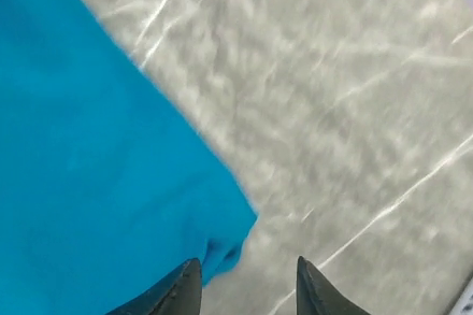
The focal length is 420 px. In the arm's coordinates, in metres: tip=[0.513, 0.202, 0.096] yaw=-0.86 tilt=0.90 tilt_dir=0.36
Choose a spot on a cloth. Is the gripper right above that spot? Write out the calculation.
Cloth: pixel (63, 187)
Where the gripper would land: (201, 249)
Gap right in the picture ≈ -0.060 m
Gap up in the picture ≈ 0.030 m
Picture right, in the arm's axes = (cos(yaw), sin(yaw)) = (cos(-0.86), sin(-0.86)) = (0.652, -0.758)
Picture up, in the arm's axes = (-sin(yaw), cos(yaw)) = (0.758, 0.652)
Move = gap right × picture right + gap up × picture up = -0.060 × (0.652, -0.758) + 0.030 × (0.758, 0.652) = (-0.016, 0.065) m
Goal = tip + move = (0.513, 0.202) + (-0.016, 0.065) = (0.497, 0.267) m
Distance to move = √((-0.016)² + 0.065²) = 0.067 m
Lined up (within 0.02 m)? 0.067 ≥ 0.02, so no
